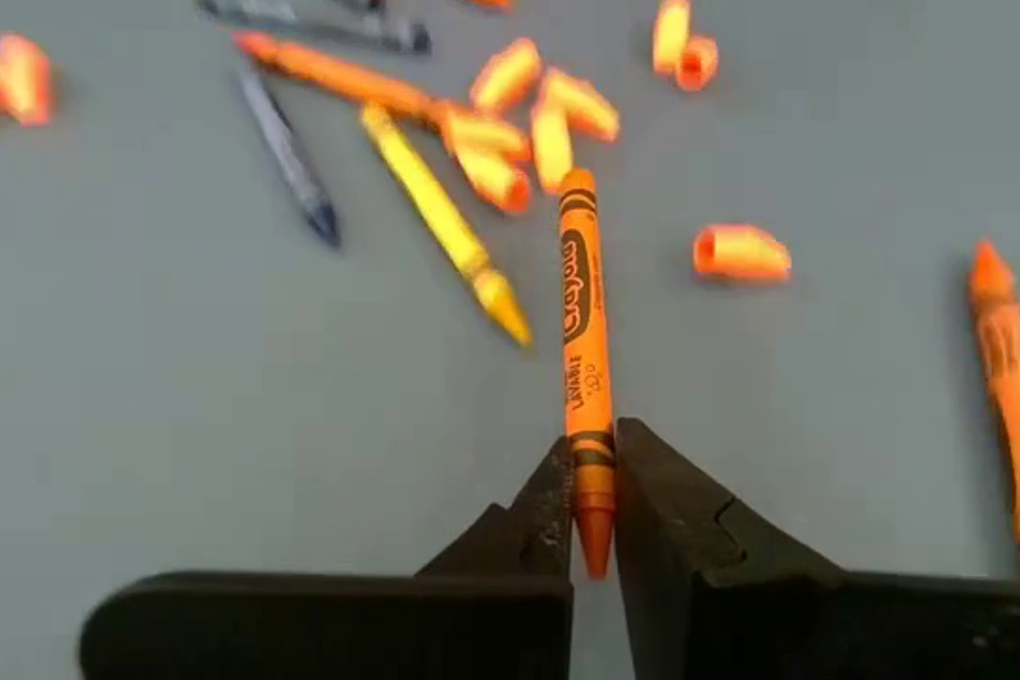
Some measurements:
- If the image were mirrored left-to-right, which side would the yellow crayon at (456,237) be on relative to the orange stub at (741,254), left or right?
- right
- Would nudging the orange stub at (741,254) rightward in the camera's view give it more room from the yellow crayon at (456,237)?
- yes
